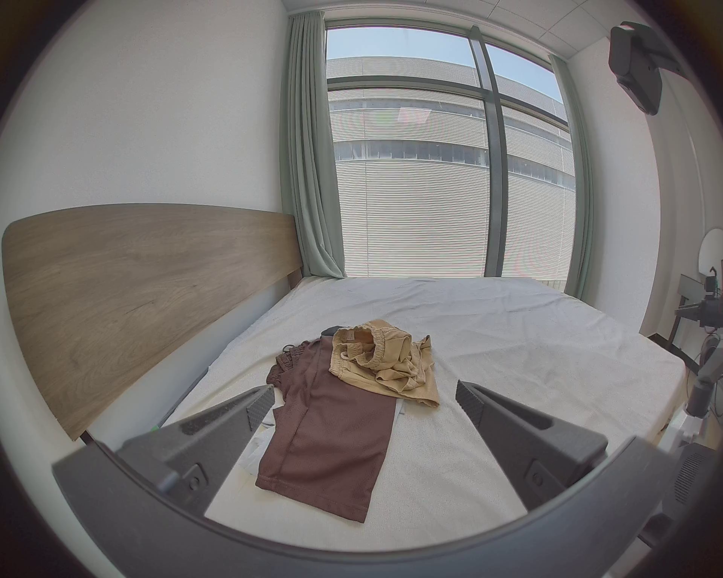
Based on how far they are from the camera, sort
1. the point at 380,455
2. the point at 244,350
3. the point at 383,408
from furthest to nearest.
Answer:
the point at 244,350 > the point at 383,408 > the point at 380,455

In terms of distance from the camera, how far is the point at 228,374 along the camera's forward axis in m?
0.44

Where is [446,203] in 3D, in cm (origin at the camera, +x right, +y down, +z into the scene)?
(69.4, -69.8, 142.6)

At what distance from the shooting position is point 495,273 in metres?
1.46

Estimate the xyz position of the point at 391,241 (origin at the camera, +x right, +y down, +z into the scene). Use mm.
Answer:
(242, -377, 1505)

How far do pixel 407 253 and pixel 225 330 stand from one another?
1332mm

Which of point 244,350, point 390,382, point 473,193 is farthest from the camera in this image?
point 473,193

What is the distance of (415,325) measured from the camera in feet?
2.42

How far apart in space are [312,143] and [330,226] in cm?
61.2

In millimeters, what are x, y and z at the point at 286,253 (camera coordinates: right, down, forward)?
(-476, -231, 1194)

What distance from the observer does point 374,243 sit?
1.50m

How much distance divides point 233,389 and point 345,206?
1.37 meters

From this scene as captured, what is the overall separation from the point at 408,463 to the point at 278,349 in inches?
18.86

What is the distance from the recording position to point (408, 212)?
1446mm

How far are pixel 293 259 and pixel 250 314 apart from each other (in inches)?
22.89

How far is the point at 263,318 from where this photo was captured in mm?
785

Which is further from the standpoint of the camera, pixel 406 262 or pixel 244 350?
pixel 406 262

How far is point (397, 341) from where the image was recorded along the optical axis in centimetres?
44.8

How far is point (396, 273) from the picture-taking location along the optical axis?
1.57m

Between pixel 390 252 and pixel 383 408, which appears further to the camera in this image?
pixel 390 252

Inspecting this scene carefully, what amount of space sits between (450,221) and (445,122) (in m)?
0.86

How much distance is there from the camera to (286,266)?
118.9 cm
